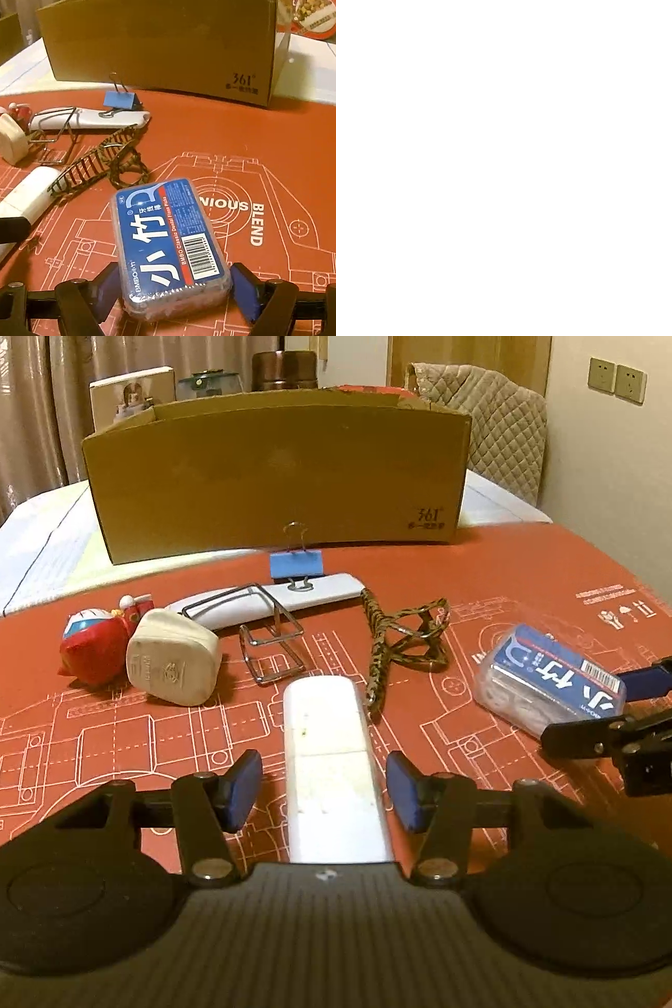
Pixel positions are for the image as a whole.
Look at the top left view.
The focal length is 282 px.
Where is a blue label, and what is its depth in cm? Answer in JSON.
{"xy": [171, 242], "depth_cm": 13.7}
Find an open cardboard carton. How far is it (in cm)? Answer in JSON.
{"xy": [162, 39], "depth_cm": 28.4}
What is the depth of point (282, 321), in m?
0.069
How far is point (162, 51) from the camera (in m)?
0.297
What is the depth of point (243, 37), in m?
0.246
